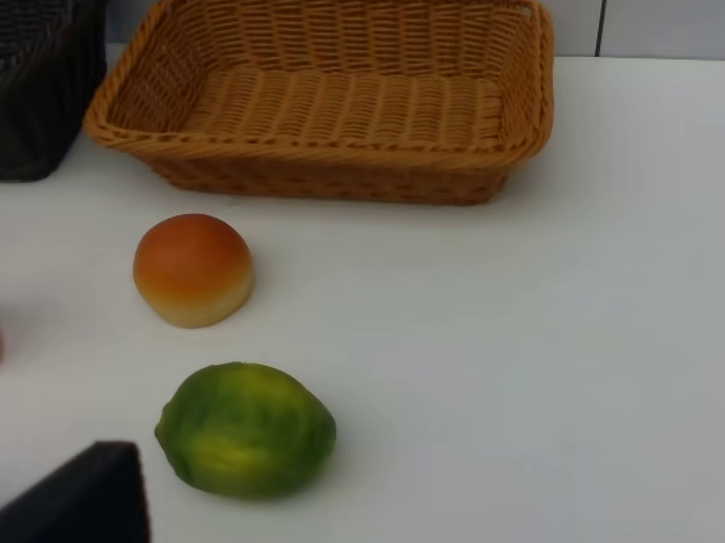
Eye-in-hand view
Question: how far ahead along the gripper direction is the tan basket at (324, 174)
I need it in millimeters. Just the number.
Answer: 409

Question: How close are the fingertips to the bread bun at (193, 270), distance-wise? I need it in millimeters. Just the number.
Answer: 369

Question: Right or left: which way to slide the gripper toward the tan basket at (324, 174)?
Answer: left

